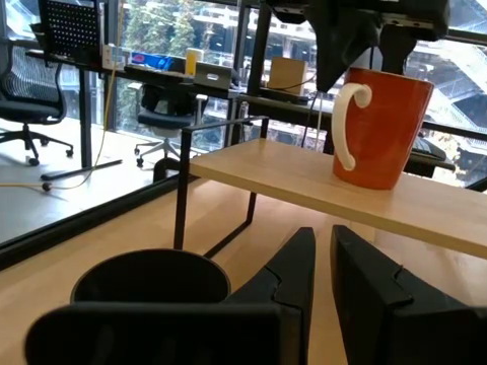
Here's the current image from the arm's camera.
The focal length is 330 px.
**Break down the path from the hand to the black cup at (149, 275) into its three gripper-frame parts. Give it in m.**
Should be 0.101 metres to the left, 0.067 metres down and 0.077 metres forward.

